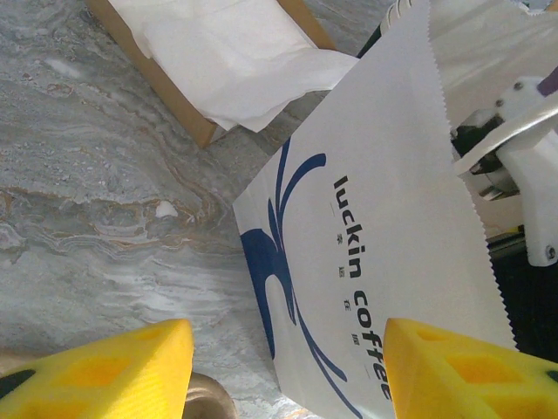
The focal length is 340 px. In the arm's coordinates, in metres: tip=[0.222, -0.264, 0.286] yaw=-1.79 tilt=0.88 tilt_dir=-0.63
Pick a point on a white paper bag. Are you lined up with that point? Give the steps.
White paper bag: pixel (361, 227)
Going straight down, the gripper lands at: (166, 331)
Error right in the image ≈ 0.069 m
Error up in the image ≈ 0.053 m
Image right, in the arm's axes = (cos(yaw), sin(yaw)) = (cos(-1.79), sin(-1.79)) = (-0.217, -0.976)
Image up, in the arm's axes = (-sin(yaw), cos(yaw)) = (0.976, -0.217)
Move = error right * image right + error up * image up = 0.069 * (-0.217, -0.976) + 0.053 * (0.976, -0.217) = (0.037, -0.079) m
Target = tip + move = (0.222, -0.264) + (0.037, -0.079) = (0.259, -0.343) m
Distance to move = sqrt(0.037^2 + (-0.079)^2) = 0.087 m
Lined up (within 0.02 m)? 0.087 >= 0.02, so no
